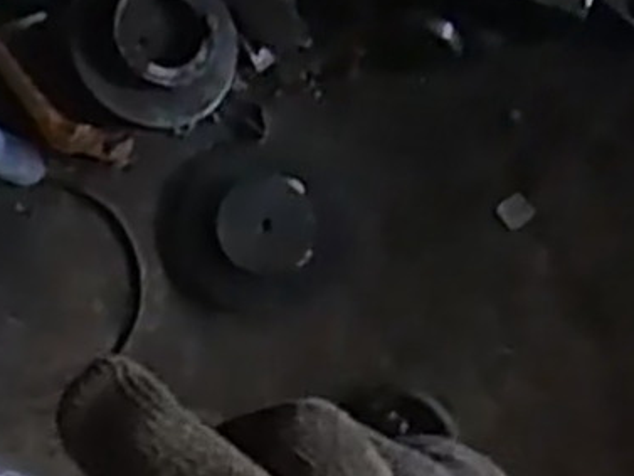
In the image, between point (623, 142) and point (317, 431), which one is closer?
point (317, 431)

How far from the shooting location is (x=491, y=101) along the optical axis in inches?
44.24

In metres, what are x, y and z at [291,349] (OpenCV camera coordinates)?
(-0.022, 0.095, 1.141)

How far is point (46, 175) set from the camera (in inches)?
45.93

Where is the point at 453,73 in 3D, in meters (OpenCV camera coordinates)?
(0.112, -0.136, 1.111)

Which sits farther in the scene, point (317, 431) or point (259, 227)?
point (259, 227)

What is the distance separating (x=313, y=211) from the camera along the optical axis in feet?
3.71

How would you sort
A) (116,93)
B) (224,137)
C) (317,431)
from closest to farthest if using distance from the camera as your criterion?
(317,431) < (116,93) < (224,137)

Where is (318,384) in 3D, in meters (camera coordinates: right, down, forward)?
(0.001, 0.125, 1.142)

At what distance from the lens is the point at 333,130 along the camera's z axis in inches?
44.26

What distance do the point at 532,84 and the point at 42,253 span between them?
443mm

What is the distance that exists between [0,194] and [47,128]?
0.559ft

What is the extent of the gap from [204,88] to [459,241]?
10.50 inches

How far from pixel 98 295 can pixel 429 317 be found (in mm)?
289

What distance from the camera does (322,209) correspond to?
1.13 metres

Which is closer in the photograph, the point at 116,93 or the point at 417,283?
the point at 116,93

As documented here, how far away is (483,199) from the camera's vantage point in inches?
45.20

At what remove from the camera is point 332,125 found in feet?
3.69

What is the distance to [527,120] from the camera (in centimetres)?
113.0

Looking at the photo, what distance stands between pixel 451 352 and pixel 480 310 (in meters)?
0.04

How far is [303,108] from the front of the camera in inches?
44.20

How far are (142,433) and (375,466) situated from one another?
0.158 ft

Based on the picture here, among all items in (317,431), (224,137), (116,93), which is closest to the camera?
(317,431)
